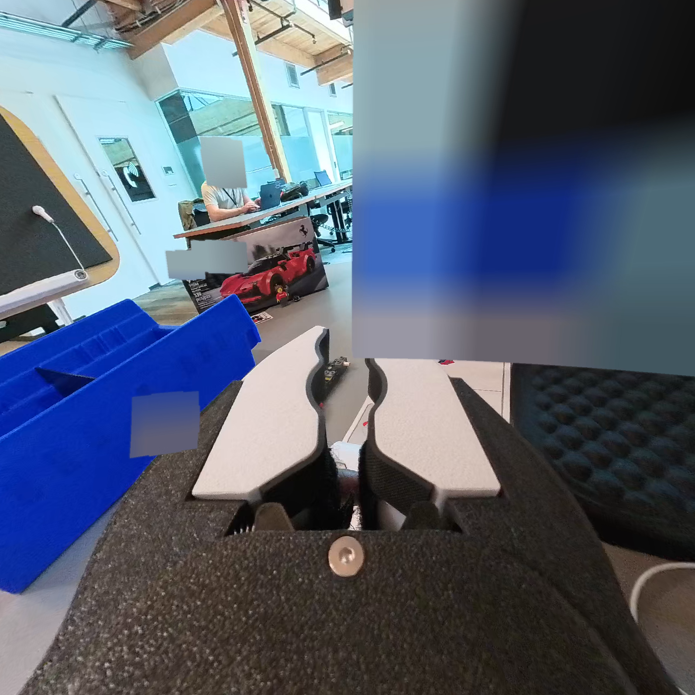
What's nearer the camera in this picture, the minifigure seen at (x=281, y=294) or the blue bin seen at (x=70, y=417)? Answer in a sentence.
In the depth comparison of the minifigure seen at (x=281, y=294) and the blue bin seen at (x=70, y=417), the closer one is the blue bin.

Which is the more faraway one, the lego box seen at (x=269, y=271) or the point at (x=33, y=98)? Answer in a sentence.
Of the lego box seen at (x=269, y=271) and the point at (x=33, y=98), the one sitting further away is the point at (x=33, y=98).

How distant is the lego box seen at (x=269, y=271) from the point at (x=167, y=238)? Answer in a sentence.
The lego box seen at (x=269, y=271) lies at a distance from the point at (x=167, y=238) of about 523.9 centimeters.

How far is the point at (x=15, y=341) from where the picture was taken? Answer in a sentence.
From the lens, the point at (x=15, y=341) is about 300.8 centimeters away.

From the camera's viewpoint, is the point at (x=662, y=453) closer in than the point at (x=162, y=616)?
No.

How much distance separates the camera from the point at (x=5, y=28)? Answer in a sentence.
The estimated depth of the point at (x=5, y=28) from the camera is 315.5 centimeters.

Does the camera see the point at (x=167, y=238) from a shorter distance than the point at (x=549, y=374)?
No.

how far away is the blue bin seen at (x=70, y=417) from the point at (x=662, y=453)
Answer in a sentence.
distance from the point at (x=662, y=453) to the blue bin seen at (x=70, y=417) is roughly 38.5 centimeters

